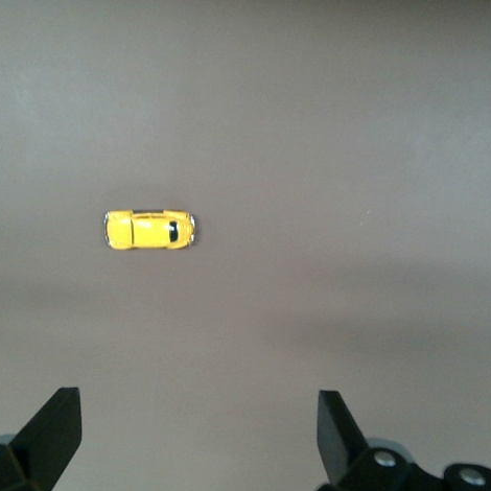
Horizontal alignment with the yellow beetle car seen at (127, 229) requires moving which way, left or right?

left

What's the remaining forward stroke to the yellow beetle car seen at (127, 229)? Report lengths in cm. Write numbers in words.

thirty-two centimetres

